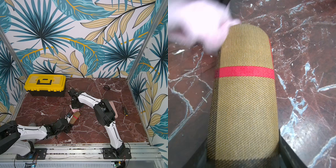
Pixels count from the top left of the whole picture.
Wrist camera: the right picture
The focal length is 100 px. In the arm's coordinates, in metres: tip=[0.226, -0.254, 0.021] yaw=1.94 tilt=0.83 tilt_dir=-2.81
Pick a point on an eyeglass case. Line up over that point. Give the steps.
Eyeglass case: at (245, 101)
Where the gripper would land: (243, 136)
Offset right in the image: about 0.000 m
Offset up in the image: about 0.028 m
Image right, in the arm's axes = (cos(yaw), sin(yaw)) = (cos(1.94), sin(1.94)) = (-0.361, 0.933)
Image up, in the arm's axes = (-sin(yaw), cos(yaw)) = (-0.933, -0.361)
Move = offset right * image right + offset up * image up = 0.000 * (-0.361, 0.933) + 0.028 * (-0.933, -0.361) = (-0.026, -0.010) m
Target = tip + move = (0.226, -0.254) + (-0.026, -0.010) = (0.200, -0.264) m
Distance to move = sqrt((-0.026)^2 + (-0.010)^2) = 0.028 m
Lined up before moving (within 0.02 m)? 0.028 >= 0.02, so no
